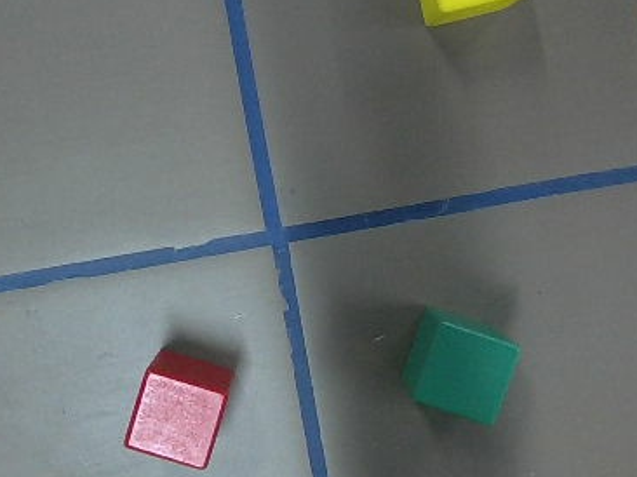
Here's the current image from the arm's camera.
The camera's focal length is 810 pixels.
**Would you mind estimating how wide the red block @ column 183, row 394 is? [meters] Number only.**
0.048

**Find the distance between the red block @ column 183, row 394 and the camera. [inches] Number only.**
17.9

